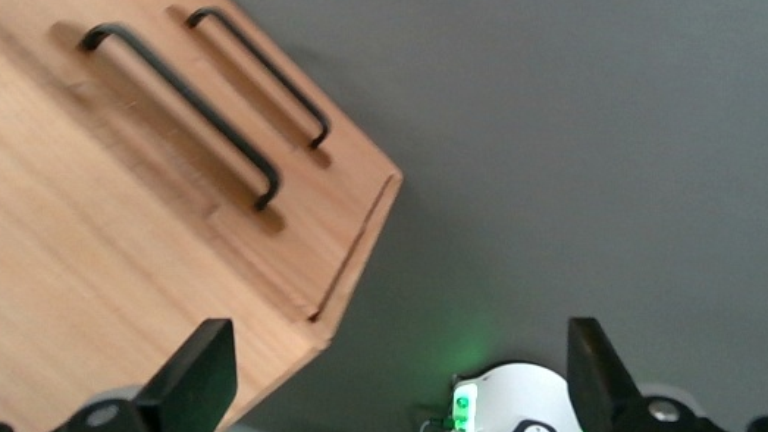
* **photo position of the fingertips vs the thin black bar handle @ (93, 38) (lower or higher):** lower
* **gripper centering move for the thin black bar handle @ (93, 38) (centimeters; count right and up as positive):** [-22, 9]
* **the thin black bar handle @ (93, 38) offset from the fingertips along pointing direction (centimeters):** 24
